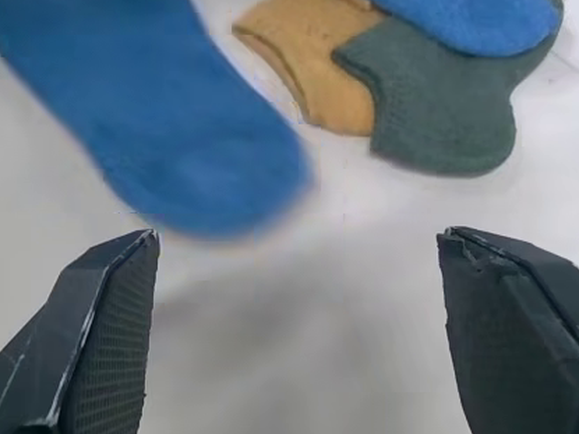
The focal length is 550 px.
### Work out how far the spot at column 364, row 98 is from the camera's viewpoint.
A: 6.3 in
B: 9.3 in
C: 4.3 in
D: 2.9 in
B: 9.3 in

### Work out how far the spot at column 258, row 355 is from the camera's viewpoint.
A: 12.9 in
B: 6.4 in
B: 6.4 in

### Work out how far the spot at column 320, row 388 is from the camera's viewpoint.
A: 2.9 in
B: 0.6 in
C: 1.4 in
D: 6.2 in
D: 6.2 in

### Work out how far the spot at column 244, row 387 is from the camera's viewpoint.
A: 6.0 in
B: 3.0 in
A: 6.0 in

